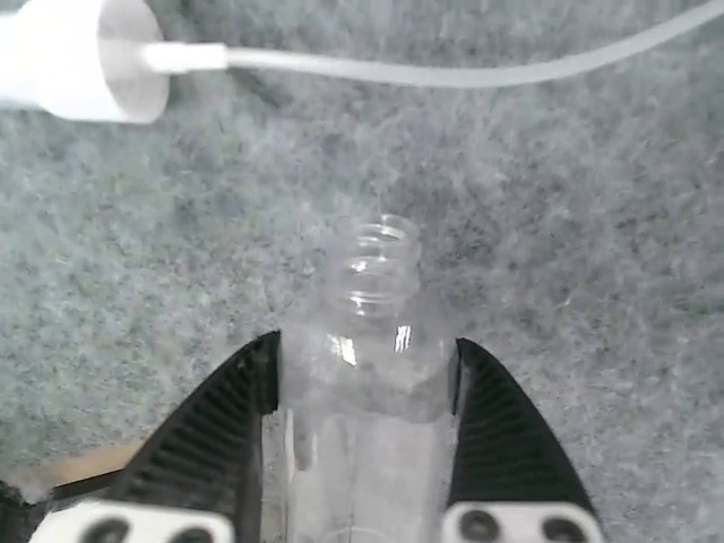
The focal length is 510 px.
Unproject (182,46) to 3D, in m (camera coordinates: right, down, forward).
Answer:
(-0.038, -0.045, 0.102)

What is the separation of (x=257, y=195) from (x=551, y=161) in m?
0.072

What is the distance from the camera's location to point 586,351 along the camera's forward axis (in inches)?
5.70

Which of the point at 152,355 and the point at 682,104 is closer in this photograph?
the point at 682,104

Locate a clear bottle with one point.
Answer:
[380, 327]

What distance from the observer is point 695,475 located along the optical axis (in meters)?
0.165

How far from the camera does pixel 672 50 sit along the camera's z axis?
0.360 ft

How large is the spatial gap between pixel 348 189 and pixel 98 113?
0.055 m

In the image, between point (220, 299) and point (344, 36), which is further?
point (220, 299)

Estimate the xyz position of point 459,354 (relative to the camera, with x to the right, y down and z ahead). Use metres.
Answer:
(0.022, 0.020, 0.127)

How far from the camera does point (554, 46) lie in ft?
0.361

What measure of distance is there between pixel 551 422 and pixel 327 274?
84 mm

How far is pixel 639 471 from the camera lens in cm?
16.4

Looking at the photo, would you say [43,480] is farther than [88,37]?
Yes

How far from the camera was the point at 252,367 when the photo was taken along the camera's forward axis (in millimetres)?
119

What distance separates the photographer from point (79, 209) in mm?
130

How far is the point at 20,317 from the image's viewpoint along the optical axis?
14.5cm
